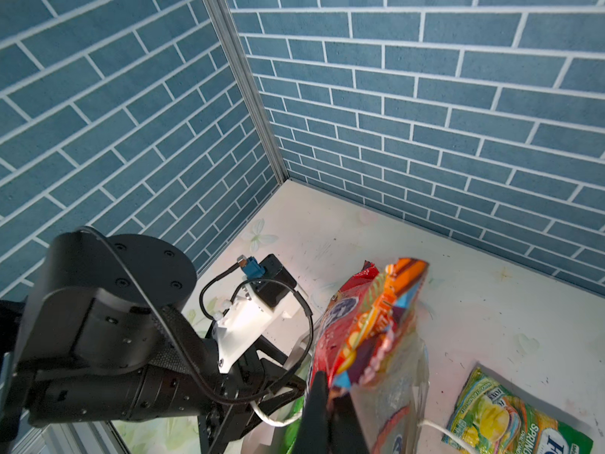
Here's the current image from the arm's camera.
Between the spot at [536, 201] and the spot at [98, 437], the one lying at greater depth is the spot at [98, 437].
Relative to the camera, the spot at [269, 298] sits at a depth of 22.2 cm.
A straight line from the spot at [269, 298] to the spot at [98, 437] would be 57.6 cm long.
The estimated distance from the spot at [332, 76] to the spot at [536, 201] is 44.0 cm.
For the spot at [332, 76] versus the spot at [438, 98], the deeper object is the spot at [332, 76].
